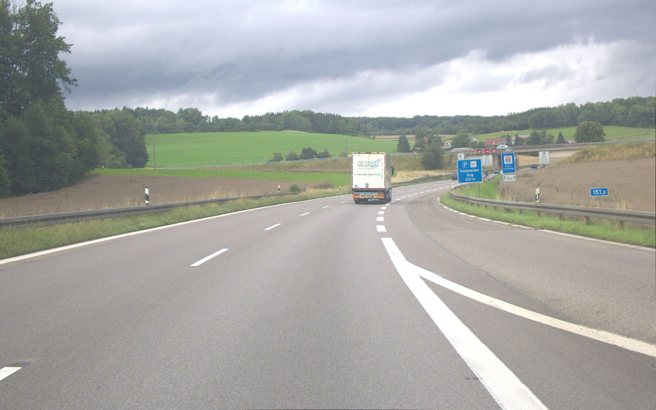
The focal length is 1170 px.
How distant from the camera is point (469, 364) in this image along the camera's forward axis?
10.1 metres

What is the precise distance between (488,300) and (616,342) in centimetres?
421

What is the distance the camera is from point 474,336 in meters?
12.0

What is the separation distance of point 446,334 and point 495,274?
822 cm

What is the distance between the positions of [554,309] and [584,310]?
36 centimetres

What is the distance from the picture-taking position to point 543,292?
55.3 feet

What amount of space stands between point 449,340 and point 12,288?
7635 mm

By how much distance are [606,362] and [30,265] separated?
45.6ft

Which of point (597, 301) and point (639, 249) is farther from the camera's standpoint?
point (639, 249)

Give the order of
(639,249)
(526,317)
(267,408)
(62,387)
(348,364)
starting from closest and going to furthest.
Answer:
(267,408), (62,387), (348,364), (526,317), (639,249)

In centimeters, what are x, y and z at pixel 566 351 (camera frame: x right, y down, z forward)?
(224, 139, 1087)

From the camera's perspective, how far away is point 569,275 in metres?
19.7

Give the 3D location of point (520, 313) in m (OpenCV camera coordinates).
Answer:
(2.34, 1.34, 14.06)

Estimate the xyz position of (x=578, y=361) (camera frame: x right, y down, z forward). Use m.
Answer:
(2.19, 1.39, 10.16)

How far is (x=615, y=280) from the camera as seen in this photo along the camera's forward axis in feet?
61.2

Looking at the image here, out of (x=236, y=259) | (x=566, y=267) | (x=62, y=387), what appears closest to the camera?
(x=62, y=387)

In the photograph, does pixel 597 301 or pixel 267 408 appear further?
pixel 597 301

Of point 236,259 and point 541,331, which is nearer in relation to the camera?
point 541,331

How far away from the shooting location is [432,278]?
19.2 metres

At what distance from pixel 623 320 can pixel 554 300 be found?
2313 millimetres

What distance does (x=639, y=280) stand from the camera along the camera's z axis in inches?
730

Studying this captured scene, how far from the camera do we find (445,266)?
2196cm

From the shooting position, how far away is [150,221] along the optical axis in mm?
40053
